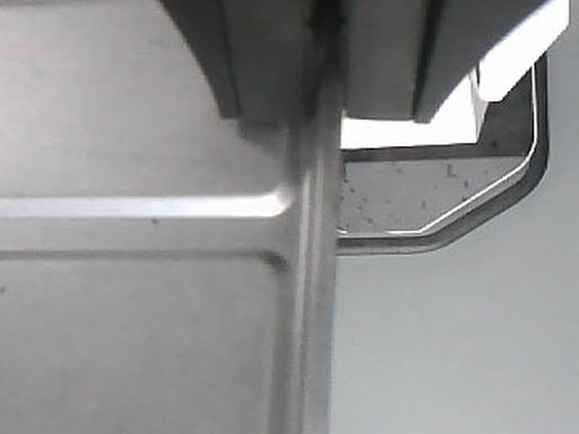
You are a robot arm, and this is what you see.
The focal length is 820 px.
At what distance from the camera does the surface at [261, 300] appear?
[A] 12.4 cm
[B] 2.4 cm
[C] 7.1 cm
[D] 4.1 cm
A
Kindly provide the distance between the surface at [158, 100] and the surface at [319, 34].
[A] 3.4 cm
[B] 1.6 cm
A
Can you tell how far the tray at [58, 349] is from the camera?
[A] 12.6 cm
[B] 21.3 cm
A
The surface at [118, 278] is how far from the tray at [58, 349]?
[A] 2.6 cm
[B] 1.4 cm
B
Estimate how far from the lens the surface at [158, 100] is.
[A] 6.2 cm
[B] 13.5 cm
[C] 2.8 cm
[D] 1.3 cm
B
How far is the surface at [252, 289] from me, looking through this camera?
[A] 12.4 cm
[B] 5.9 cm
A
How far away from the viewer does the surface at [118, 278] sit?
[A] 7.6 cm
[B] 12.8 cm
B
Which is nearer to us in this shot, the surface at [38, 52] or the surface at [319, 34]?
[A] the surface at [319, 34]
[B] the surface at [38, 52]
A
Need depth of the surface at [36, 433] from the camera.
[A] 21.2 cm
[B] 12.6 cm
B
